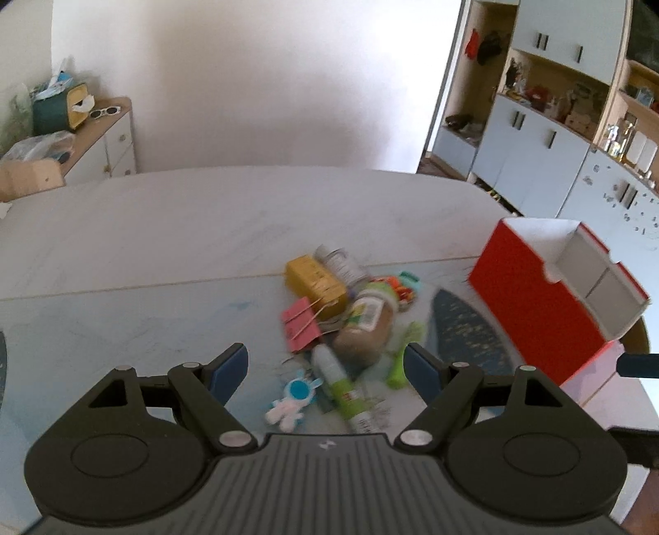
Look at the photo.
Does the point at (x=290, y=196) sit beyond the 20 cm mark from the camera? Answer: Yes
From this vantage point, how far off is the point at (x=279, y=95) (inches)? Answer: 38 in
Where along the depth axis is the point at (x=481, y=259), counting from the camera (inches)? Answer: 14 in
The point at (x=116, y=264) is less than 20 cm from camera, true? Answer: No
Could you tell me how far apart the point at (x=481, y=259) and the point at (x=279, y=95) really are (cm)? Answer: 94 cm
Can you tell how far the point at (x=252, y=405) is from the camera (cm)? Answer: 23 cm
